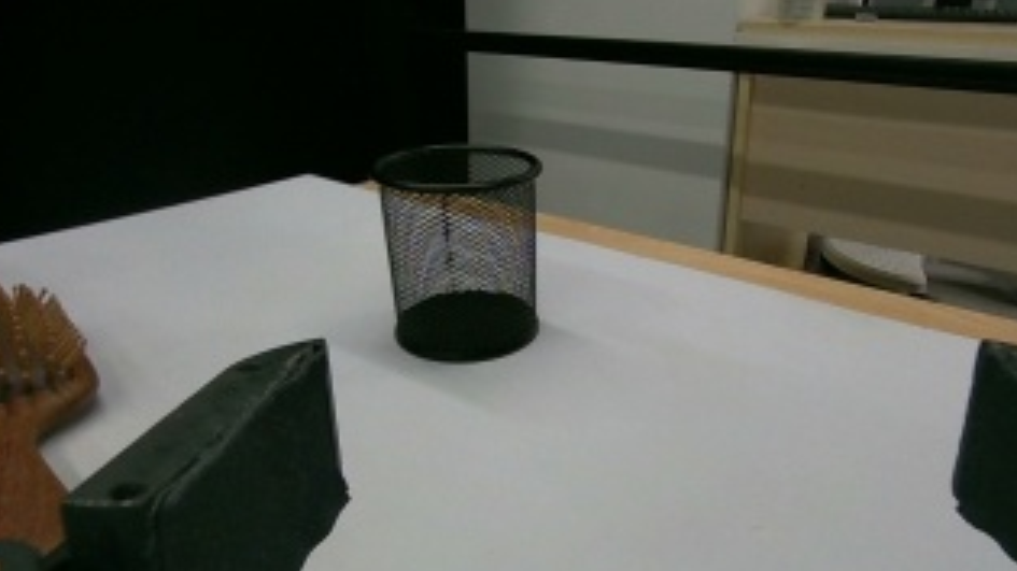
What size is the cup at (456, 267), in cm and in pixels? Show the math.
Physical span ≈ 12.3 cm
Edges: (456, 146), (456, 359)
Span in the image = 359 - 146 = 213 px
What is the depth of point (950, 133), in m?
1.294
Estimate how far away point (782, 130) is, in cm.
147.6
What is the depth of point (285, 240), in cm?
55.0
